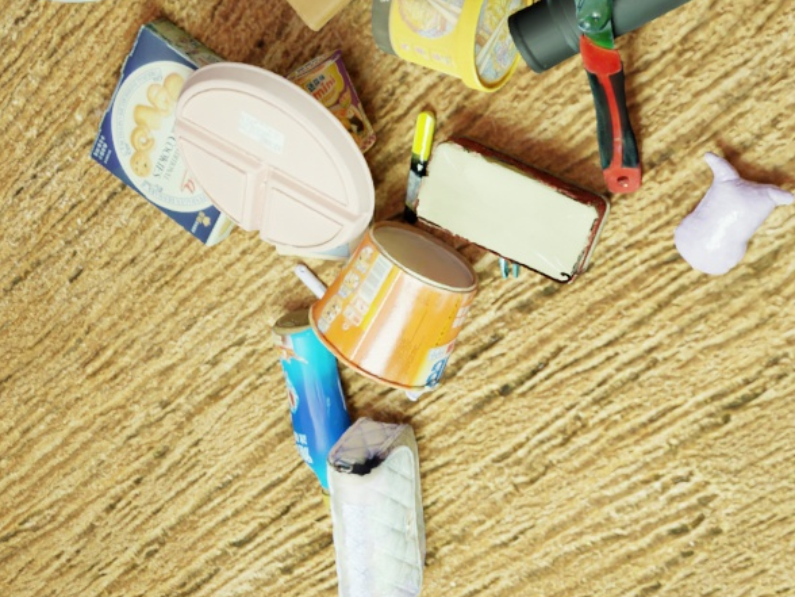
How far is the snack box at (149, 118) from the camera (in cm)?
134.5
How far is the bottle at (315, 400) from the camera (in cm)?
134.3
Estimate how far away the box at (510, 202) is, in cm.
116.7
